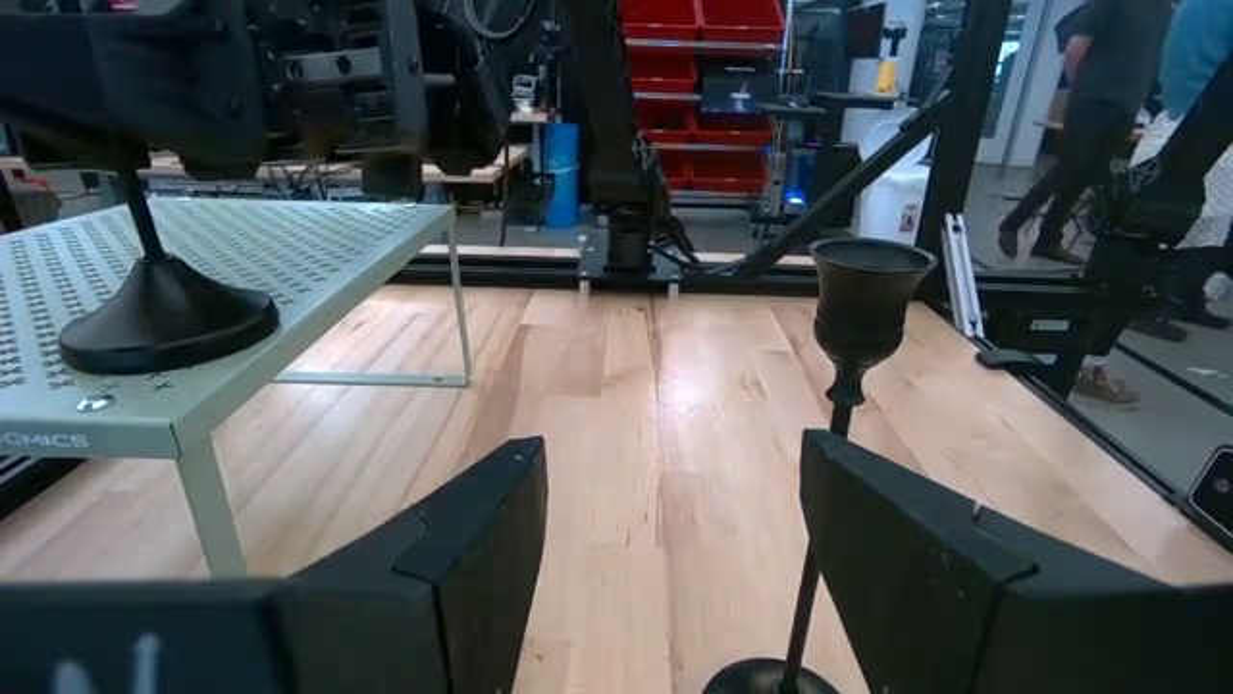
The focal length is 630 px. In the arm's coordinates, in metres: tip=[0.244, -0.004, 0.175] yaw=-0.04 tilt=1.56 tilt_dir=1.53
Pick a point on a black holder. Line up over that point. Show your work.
Black holder: at (178, 319)
Where the gripper would land: below the image
Error right in the image ≈ -0.164 m
Error up in the image ≈ 0.109 m
Image right, in the arm's axes = (cos(yaw), sin(yaw)) = (cos(-0.04), sin(-0.04)) = (0.999, -0.040)
Image up, in the arm's axes = (-sin(yaw), cos(yaw)) = (0.040, 0.999)
Move = error right × image right + error up × image up = -0.164 × (0.999, -0.040) + 0.109 × (0.040, 0.999) = (-0.159, 0.115) m
New position = tip + move = (0.244, -0.004) + (-0.159, 0.115) = (0.085, 0.111) m
Length of the move = √((-0.159)² + 0.115²) = 0.196 m
Lined up already (within 0.02 m)? 0.196 ≥ 0.02, so no
